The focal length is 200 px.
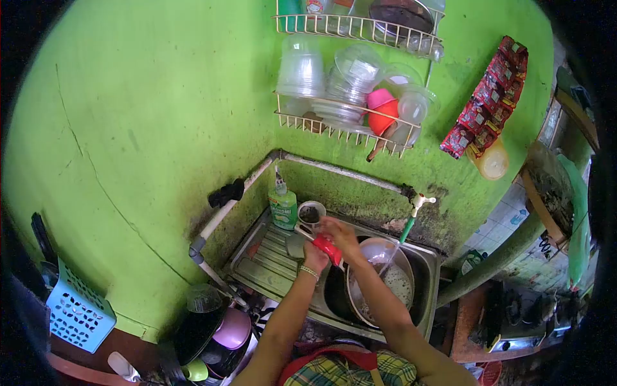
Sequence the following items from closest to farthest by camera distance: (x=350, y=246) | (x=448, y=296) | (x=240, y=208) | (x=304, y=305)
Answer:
(x=304, y=305)
(x=350, y=246)
(x=240, y=208)
(x=448, y=296)

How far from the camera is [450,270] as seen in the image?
0.783 metres

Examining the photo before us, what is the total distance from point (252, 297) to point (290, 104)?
826 mm

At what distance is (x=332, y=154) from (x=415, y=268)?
0.546 metres

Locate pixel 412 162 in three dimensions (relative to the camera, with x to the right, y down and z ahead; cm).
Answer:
(31.0, -10.4, 49.4)

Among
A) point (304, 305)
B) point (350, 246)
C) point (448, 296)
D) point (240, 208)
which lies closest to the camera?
point (304, 305)

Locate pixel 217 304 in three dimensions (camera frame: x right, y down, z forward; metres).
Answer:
(-0.241, 0.298, 0.461)

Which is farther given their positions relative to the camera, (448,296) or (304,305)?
(448,296)

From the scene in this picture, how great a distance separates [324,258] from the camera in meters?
0.519

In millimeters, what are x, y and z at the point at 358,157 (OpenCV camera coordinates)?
(168, -124, 571)

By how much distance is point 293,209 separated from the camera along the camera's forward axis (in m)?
0.651

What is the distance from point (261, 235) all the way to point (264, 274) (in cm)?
15.4

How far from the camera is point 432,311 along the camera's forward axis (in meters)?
0.491

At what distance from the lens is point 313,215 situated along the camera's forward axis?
760 millimetres

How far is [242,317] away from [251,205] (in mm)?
394

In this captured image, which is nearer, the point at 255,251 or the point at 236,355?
the point at 236,355

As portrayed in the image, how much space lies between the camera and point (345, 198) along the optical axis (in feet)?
2.343

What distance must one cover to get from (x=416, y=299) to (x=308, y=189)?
611 millimetres

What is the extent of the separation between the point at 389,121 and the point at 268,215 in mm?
562

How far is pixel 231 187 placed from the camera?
503mm

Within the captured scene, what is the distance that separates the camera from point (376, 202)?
0.655 metres

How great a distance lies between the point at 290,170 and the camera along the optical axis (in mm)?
733
